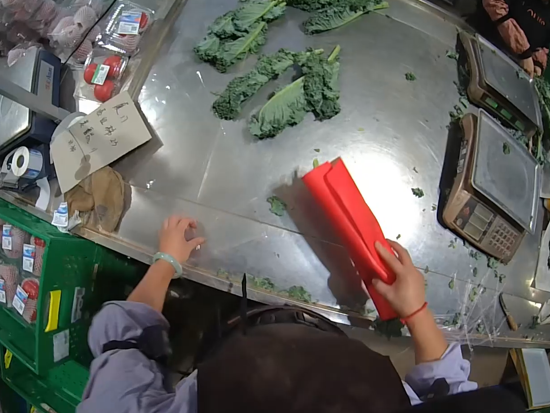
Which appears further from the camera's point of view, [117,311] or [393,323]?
[393,323]

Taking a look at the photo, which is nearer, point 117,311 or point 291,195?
point 117,311

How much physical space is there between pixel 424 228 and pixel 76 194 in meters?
0.90

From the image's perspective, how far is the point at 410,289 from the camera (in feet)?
1.40

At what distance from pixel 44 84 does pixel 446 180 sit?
1.20 meters

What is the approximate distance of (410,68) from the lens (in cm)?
70.2

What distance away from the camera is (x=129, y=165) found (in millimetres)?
644

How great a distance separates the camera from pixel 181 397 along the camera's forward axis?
0.20m

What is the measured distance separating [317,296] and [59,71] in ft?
3.50

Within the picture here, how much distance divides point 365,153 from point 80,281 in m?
0.83

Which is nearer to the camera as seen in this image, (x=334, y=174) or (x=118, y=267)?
(x=334, y=174)

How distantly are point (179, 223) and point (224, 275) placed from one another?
0.16 m

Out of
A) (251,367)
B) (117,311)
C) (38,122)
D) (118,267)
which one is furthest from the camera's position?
(118,267)

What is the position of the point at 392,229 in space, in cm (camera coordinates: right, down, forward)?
(29.3, 5.4, 64.1)

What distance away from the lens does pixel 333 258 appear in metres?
0.72

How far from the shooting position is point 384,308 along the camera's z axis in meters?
0.48

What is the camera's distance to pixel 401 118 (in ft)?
2.24

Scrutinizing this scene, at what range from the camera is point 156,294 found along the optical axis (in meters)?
0.45

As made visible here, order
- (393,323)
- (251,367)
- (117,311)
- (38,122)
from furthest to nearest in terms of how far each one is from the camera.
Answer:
(38,122) → (393,323) → (117,311) → (251,367)

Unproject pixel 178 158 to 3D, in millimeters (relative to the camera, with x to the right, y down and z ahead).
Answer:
(-242, -123, 665)

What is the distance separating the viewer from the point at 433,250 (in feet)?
2.09

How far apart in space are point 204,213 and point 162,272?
0.20m

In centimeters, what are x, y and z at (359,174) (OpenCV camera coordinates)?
(21.1, -8.0, 65.7)
